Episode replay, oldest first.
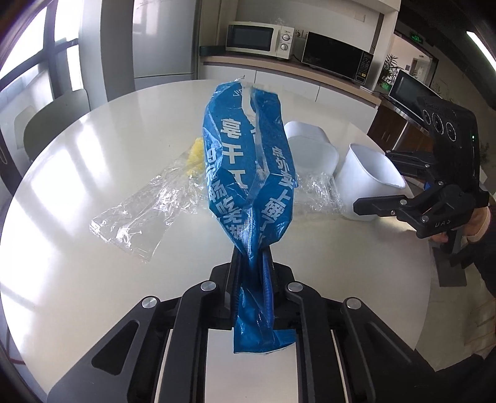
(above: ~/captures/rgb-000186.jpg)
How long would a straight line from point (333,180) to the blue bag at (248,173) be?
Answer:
approx. 0.114 meters
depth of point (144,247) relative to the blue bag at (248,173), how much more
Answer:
approx. 0.033 meters
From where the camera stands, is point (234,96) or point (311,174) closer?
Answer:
point (234,96)
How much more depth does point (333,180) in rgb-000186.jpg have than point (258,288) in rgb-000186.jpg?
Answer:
approx. 0.083 meters
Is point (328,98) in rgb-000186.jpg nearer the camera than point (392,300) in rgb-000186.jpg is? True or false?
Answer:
false
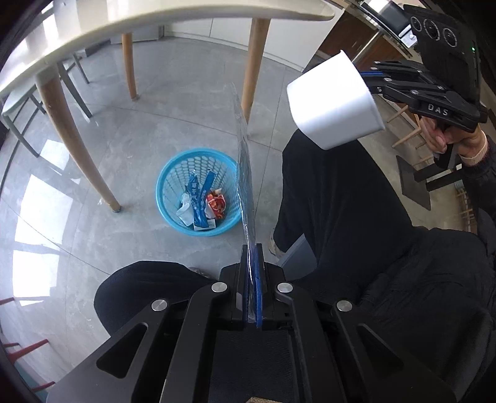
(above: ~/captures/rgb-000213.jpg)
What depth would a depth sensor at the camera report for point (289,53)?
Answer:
approx. 1.031 meters
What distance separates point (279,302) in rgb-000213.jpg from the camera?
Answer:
approx. 0.077 meters
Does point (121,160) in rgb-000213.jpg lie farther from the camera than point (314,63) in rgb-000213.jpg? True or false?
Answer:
false
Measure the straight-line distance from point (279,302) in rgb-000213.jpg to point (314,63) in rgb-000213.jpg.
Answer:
approx. 1.792 meters
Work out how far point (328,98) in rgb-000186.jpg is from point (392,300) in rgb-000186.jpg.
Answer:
approx. 1.129 meters
